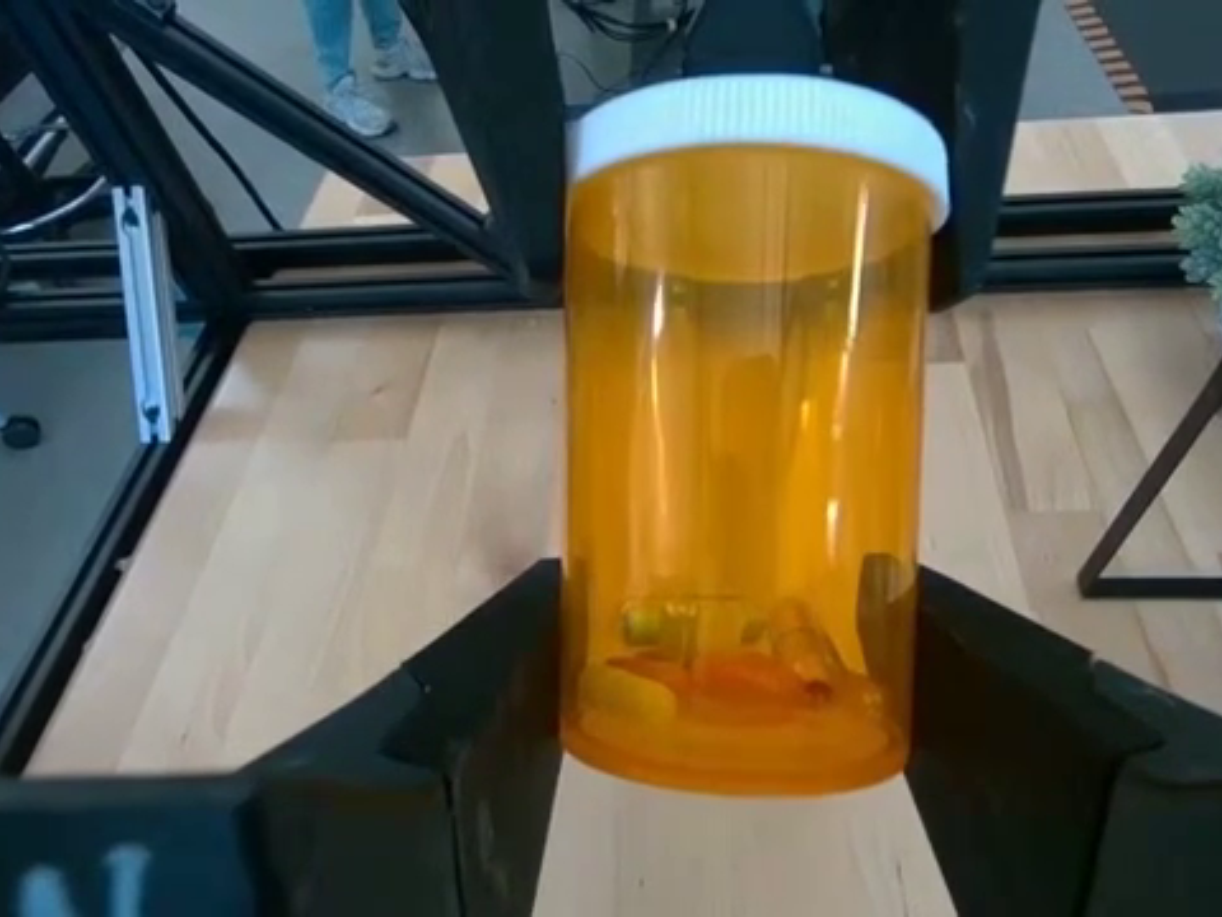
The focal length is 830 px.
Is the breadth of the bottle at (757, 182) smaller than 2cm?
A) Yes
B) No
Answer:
B
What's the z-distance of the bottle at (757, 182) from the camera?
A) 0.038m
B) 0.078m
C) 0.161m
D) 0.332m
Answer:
B
